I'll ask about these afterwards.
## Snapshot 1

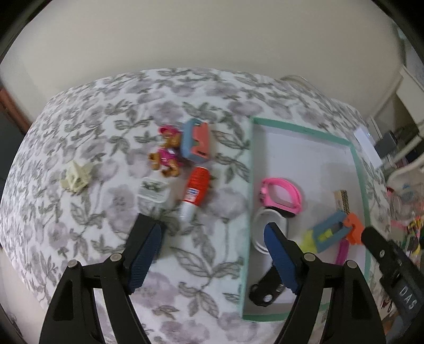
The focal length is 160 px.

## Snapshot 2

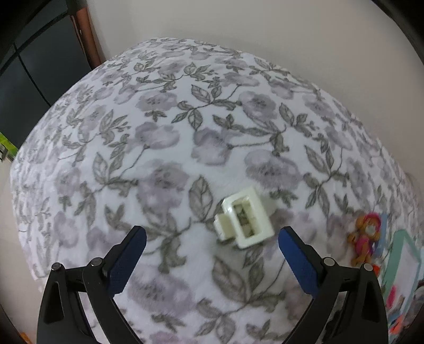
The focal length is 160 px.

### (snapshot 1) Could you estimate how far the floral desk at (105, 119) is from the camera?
29.4 centimeters.

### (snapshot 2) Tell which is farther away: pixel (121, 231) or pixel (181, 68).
Pixel (181, 68).

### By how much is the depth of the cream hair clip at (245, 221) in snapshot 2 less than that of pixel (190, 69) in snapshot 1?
19.0 centimeters.

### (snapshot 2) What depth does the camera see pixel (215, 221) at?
16.6 centimeters.

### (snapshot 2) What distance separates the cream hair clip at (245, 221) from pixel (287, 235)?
6.7 centimeters.

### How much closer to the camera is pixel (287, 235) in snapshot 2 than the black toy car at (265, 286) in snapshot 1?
5.3 centimeters.

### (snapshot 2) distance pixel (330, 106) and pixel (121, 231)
42.8 centimeters.

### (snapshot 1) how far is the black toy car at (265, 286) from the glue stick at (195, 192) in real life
14.8 centimeters.

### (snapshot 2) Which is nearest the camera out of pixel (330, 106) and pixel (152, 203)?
Pixel (152, 203).

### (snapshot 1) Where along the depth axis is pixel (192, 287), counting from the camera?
17.7 centimeters.

